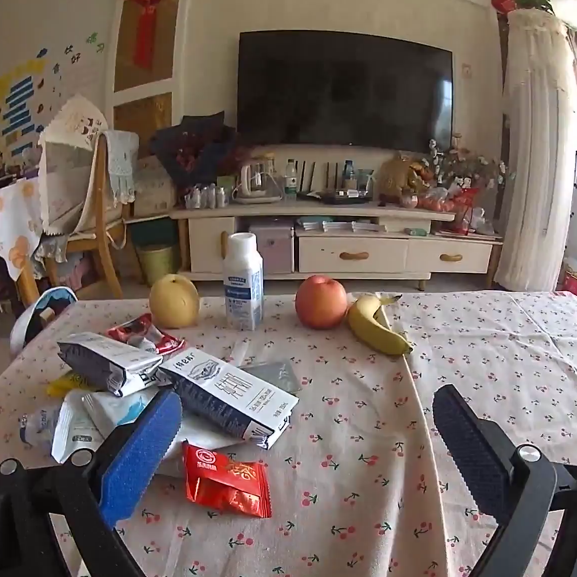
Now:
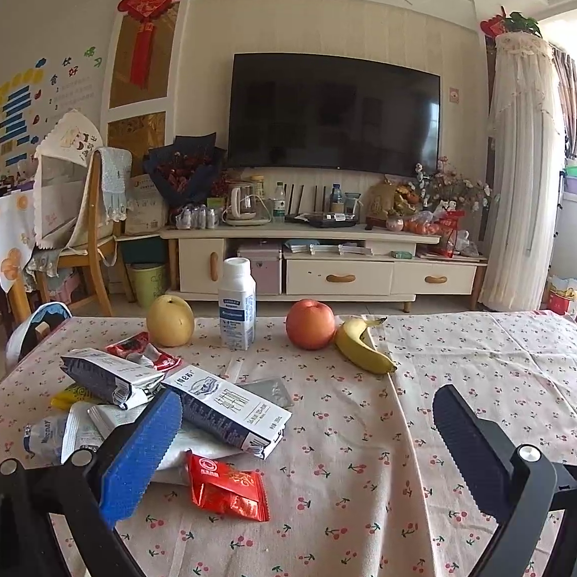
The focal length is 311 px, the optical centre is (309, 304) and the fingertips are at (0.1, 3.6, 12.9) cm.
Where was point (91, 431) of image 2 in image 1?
[84, 420]
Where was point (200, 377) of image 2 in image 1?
[200, 361]
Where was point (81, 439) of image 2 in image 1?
[74, 429]
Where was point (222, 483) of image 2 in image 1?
[221, 477]
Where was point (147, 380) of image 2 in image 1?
[144, 365]
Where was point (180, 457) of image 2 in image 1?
[176, 448]
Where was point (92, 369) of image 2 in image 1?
[86, 354]
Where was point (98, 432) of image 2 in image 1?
[91, 421]
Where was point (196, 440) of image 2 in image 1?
[194, 428]
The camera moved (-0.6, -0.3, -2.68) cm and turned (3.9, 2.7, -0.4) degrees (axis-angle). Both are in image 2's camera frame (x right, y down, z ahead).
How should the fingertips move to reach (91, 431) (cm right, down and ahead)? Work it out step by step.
In image 1: (84, 420)
Lens distortion: too large to triangulate
Depth ~ 21.0 cm
Right of the camera ~ -19.7 cm
Down from the camera ~ 11.4 cm
Offset = (right, down, depth) - fingertips = (-19.7, 11.4, 21.0) - (0.1, 3.6, 12.9) = (-19.8, 7.8, 8.1) cm
Between the fingers? no
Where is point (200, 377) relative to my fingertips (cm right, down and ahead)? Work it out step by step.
In image 1: (200, 361)
Lens distortion: too large to triangulate
Depth ~ 31.4 cm
Right of the camera ~ -11.9 cm
Down from the camera ~ 8.0 cm
Offset = (right, down, depth) - fingertips = (-11.9, 8.0, 31.4) - (0.1, 3.6, 12.9) = (-12.0, 4.4, 18.5) cm
Between the fingers? no
